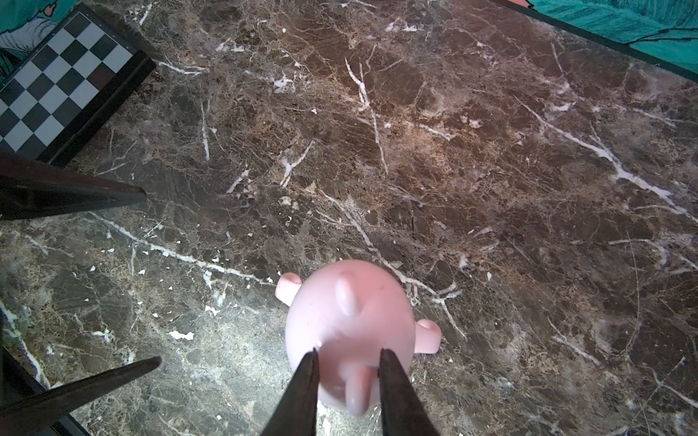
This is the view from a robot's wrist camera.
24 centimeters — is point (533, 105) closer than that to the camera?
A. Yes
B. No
B. No
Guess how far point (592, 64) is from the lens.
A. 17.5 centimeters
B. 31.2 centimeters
B. 31.2 centimeters
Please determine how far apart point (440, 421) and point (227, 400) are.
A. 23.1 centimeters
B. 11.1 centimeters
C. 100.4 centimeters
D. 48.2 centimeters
A. 23.1 centimeters
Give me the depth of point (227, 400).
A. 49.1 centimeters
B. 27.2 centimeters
B. 27.2 centimeters
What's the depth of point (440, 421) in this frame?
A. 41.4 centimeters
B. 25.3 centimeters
B. 25.3 centimeters
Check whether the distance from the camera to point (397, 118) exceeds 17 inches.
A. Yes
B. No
B. No
